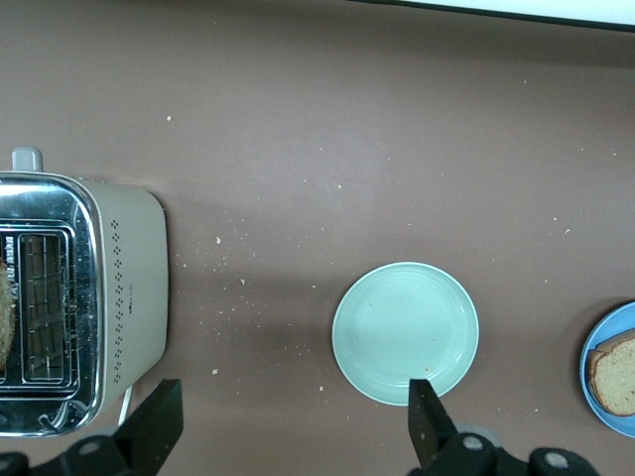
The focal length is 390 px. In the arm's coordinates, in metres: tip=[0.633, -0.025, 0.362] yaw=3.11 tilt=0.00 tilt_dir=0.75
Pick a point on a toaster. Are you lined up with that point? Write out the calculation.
Toaster: at (84, 242)
Spot straight below the gripper: (314, 263)
Gap right in the image ≈ -0.203 m
Gap up in the image ≈ 0.051 m
Image right, in the arm's axes = (cos(yaw), sin(yaw)) = (cos(3.11), sin(3.11)) = (-1.000, 0.032)
Image up, in the arm's axes = (-sin(yaw), cos(yaw)) = (-0.032, -1.000)
Move = gap right * image right + gap up * image up = -0.203 * (-1.000, 0.032) + 0.051 * (-0.032, -1.000) = (0.201, -0.057) m
Goal = tip + move = (0.633, -0.025) + (0.201, -0.057) = (0.834, -0.082) m
Length of the move = sqrt(0.201^2 + (-0.057)^2) = 0.209 m
Lined up (within 0.02 m)? 0.209 >= 0.02, so no
